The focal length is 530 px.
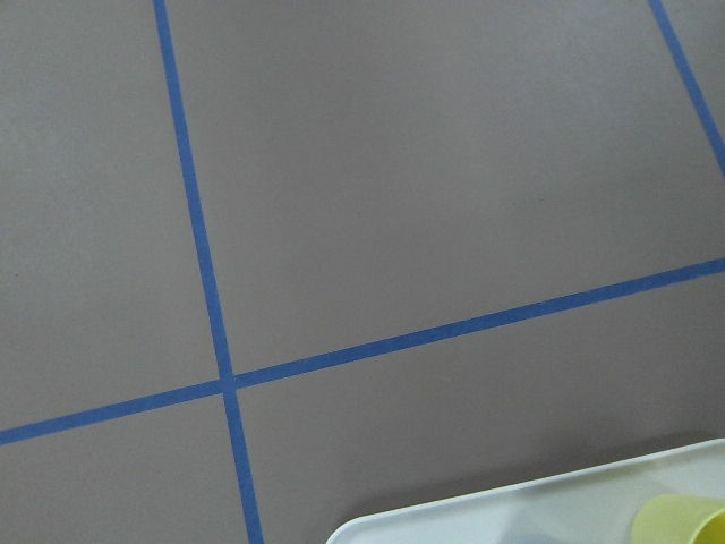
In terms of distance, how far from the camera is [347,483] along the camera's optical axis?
36.3 centimetres

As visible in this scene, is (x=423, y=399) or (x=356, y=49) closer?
(x=423, y=399)

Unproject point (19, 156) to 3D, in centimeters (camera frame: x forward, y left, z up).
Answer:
(42.9, 28.0, 9.7)

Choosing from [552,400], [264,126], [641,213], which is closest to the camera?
[552,400]

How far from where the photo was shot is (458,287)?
1.273 feet

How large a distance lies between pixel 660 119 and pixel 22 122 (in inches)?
20.26

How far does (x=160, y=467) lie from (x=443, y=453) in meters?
0.20

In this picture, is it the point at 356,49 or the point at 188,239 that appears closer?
the point at 188,239

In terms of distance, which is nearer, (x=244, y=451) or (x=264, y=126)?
(x=244, y=451)

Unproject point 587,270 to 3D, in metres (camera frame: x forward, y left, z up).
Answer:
(0.386, -0.164, 0.004)

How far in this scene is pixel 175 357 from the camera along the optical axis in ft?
1.27

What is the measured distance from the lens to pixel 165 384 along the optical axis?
15.12 inches

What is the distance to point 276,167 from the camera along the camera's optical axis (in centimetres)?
41.5

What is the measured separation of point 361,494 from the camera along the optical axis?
36.1 cm

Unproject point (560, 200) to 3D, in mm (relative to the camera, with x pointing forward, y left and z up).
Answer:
(398, -149, 57)

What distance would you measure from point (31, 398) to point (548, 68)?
1.544 ft

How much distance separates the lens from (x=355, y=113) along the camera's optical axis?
0.42m

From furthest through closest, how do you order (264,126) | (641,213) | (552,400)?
(264,126), (641,213), (552,400)

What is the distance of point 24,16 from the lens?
458mm

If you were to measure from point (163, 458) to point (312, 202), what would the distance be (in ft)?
0.71

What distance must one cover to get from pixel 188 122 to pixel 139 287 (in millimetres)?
138

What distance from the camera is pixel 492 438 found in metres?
0.36

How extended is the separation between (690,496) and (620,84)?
0.30m
